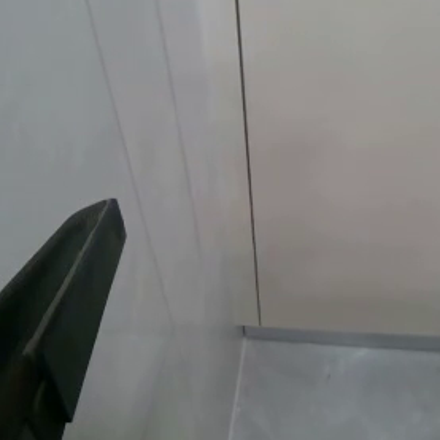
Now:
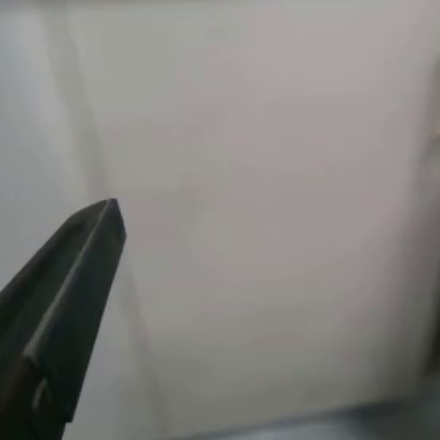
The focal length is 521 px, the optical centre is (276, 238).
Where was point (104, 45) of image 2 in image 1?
out of view
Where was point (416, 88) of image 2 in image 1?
out of view
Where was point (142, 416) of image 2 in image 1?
[242, 299]
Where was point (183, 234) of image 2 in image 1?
[322, 84]
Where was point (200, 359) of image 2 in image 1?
[314, 247]
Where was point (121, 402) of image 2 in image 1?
[224, 274]
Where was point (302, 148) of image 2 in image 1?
out of view
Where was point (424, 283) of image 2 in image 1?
out of view
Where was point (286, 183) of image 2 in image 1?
out of view
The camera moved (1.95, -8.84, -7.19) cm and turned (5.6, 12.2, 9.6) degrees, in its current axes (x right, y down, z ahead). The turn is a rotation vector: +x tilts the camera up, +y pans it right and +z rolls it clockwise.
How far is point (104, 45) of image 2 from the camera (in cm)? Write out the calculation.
Same point in image 1: out of view, so can't triangulate
Depth ≈ 41.8 cm
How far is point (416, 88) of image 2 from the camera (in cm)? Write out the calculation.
Same point in image 1: out of view, so can't triangulate
Depth ≈ 50.9 cm
